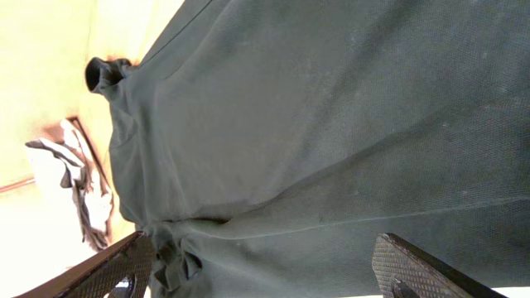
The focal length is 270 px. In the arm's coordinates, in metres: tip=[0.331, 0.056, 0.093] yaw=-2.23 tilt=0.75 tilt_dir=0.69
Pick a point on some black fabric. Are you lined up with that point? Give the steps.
Black fabric: pixel (320, 120)
Where the gripper would land if it went straight down: (370, 173)
Offset right in the picture ≈ -0.041 m
Offset up in the picture ≈ 0.027 m
Picture right, in the arm's axes = (cos(yaw), sin(yaw)) = (cos(-2.23), sin(-2.23)) = (-0.612, -0.790)
Picture up, in the arm's axes = (-sin(yaw), cos(yaw)) = (0.790, -0.612)
Move = offset right × picture right + offset up × picture up = -0.041 × (-0.612, -0.790) + 0.027 × (0.790, -0.612) = (0.046, 0.016) m
New position = tip + move = (0.331, 0.056) + (0.046, 0.016) = (0.377, 0.072) m
Distance to move = √(0.046² + 0.016²) = 0.049 m
Lined up (within 0.02 m)? 0.049 ≥ 0.02, so no
